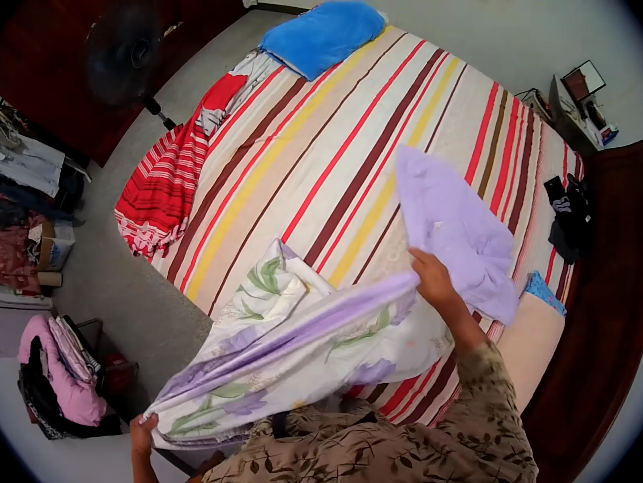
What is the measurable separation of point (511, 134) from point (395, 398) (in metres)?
1.298

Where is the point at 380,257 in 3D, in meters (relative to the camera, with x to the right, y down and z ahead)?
(0.200, 0.057, 0.831)

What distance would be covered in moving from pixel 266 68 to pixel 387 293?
1088 mm

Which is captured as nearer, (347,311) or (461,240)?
(347,311)

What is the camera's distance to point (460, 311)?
0.427 metres

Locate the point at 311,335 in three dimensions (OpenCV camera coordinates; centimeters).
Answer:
(-2.1, 19.8, 49.4)

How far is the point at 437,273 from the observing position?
0.486 meters

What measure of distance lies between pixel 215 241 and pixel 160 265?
0.291 meters

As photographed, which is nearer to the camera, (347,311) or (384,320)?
(347,311)

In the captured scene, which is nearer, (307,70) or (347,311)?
(347,311)

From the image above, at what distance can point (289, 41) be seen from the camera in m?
0.832

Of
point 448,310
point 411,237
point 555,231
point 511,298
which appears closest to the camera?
point 448,310

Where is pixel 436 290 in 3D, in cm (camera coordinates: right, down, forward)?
(24.0, 10.4, 47.0)

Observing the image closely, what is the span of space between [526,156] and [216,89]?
1.494m

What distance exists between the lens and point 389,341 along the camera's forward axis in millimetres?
726

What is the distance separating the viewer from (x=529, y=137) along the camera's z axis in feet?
2.855

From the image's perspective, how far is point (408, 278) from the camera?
515 mm

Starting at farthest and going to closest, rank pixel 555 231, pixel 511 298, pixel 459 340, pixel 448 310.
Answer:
pixel 555 231, pixel 511 298, pixel 448 310, pixel 459 340

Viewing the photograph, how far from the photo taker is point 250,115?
2.920 ft

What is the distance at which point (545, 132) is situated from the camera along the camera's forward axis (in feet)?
2.867

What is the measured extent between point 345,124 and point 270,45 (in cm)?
55.6

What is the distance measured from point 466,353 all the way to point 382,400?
555mm

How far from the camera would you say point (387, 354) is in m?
0.704
